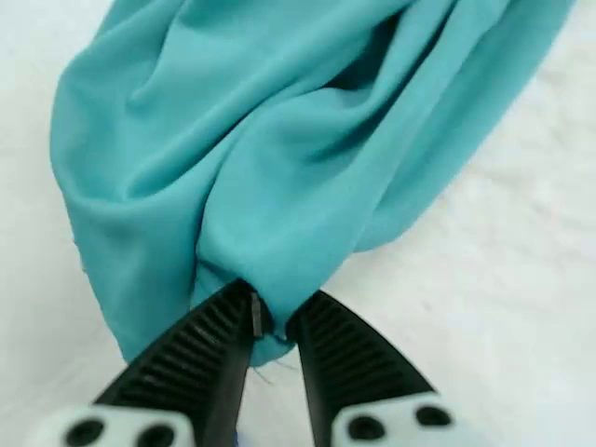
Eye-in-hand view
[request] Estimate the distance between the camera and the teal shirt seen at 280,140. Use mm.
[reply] 135 mm
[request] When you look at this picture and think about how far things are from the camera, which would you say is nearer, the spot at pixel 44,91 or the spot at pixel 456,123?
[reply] The spot at pixel 456,123
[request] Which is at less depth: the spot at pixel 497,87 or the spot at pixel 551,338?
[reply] The spot at pixel 497,87
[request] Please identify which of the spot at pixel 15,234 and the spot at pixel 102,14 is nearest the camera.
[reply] The spot at pixel 102,14
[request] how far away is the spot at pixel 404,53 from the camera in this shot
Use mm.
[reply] 130 mm
